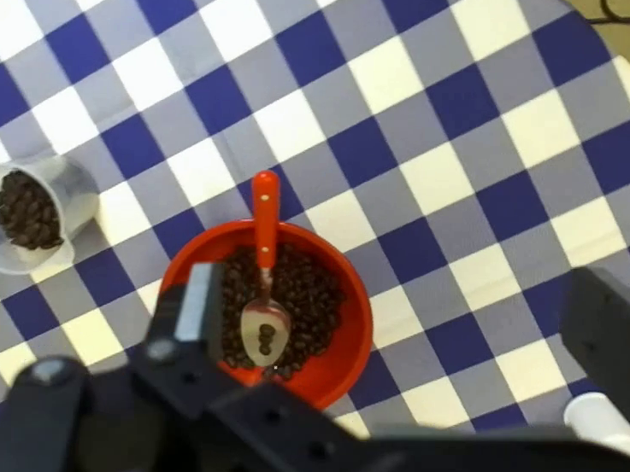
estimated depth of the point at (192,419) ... 3.9 inches.
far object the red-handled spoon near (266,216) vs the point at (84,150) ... The point at (84,150).
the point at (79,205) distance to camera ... 18.0 inches.
